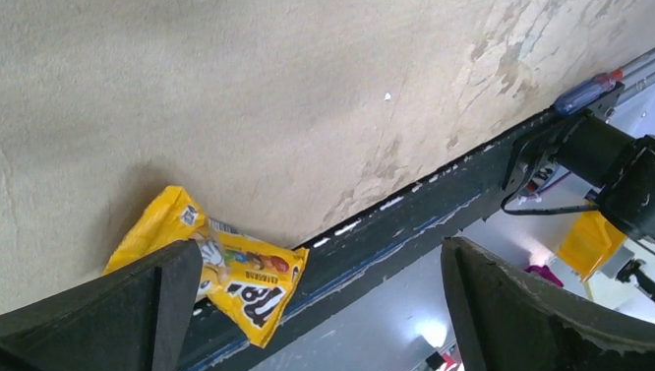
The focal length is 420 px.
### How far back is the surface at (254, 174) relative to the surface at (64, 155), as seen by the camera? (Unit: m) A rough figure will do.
0.07

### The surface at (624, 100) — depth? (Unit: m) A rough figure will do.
0.52

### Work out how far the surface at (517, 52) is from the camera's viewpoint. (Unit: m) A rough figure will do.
0.31

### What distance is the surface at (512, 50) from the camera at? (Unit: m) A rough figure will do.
0.30

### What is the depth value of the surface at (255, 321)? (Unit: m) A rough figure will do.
0.25

